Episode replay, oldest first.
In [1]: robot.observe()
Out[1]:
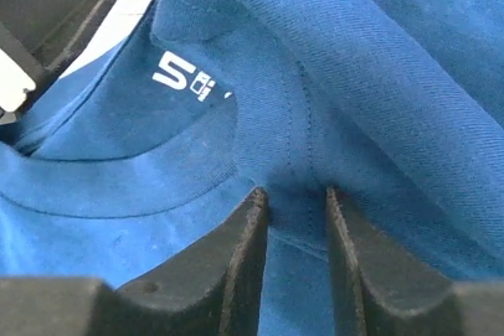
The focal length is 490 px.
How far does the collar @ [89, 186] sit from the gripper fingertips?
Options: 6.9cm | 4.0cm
6.9cm
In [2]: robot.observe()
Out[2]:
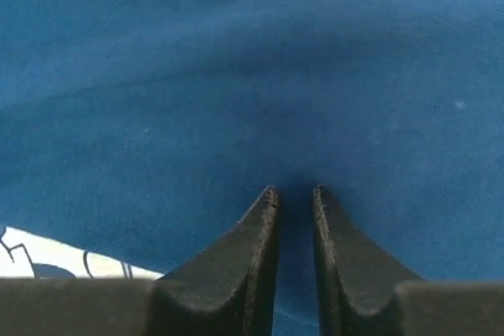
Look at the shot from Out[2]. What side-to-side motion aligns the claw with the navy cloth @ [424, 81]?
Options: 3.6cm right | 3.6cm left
3.6cm right
